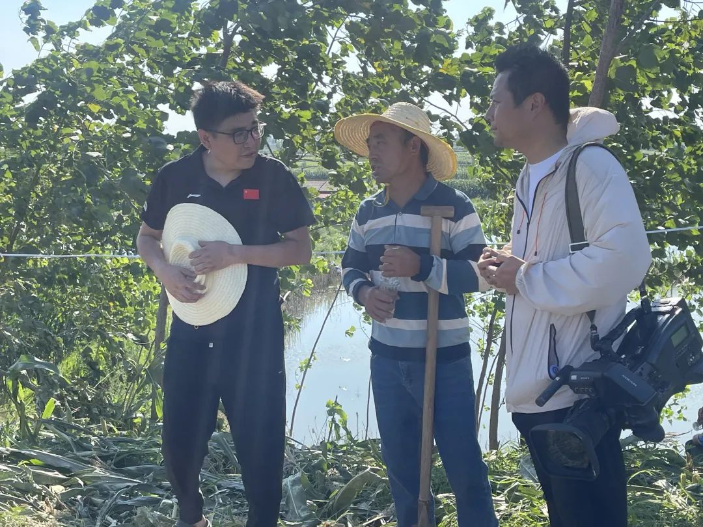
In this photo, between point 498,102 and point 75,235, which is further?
point 75,235

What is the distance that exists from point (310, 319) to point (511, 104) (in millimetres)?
8553

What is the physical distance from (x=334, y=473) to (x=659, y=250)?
6.83 ft

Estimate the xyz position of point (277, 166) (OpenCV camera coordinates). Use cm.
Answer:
(-26, -34, 272)

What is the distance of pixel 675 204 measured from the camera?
3.98 metres

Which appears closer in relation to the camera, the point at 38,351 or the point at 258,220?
the point at 258,220

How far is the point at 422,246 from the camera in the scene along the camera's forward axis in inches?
103

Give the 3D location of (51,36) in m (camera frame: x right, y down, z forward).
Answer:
(-1.80, -1.36, 4.61)

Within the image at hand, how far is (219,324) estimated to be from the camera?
2650 mm

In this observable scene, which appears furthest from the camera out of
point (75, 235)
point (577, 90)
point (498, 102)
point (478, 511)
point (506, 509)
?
point (75, 235)

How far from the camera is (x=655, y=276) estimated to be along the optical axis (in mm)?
4406

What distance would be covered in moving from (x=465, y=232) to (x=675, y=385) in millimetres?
944

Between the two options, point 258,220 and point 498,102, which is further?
point 258,220

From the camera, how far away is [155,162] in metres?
4.32

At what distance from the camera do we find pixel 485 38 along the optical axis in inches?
162

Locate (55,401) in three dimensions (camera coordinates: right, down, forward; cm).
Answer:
(-174, 81, 453)

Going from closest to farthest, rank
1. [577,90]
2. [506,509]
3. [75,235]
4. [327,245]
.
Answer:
[506,509], [577,90], [75,235], [327,245]

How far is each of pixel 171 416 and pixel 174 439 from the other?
9cm

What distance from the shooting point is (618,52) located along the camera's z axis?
3.58 meters

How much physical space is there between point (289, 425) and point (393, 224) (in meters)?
3.75

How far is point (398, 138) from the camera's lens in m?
2.67

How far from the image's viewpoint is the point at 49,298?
19.7 ft

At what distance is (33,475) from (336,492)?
1366 mm
